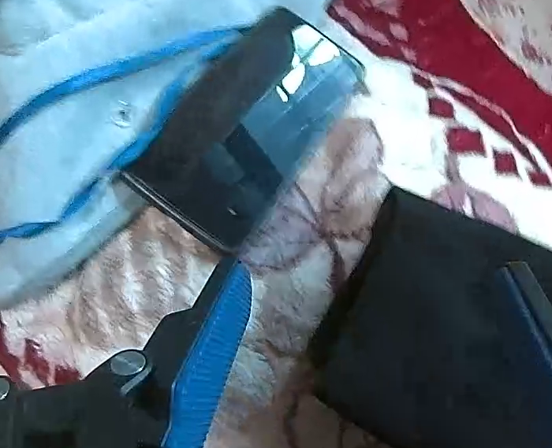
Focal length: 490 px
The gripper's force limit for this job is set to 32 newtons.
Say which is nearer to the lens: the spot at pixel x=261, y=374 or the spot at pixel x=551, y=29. spot at pixel x=261, y=374
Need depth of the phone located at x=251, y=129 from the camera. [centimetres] 26.0
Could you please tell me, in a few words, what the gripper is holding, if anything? Nothing; its jaws are open.
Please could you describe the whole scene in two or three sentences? A dark, shiny phone-like device lies near a pale blue item with bright blue straps or trim, on a patterned fabric in white, red and brownish tones. A plain black object with straight edges sits on the right. Parts of a black gripper, one with a blue inner surface, reach in from the lower edge and the right side.
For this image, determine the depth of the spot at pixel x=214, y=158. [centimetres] 24.7
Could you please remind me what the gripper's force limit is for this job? The gripper's force limit is 32 newtons.
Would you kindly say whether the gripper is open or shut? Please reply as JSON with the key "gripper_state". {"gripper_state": "open"}
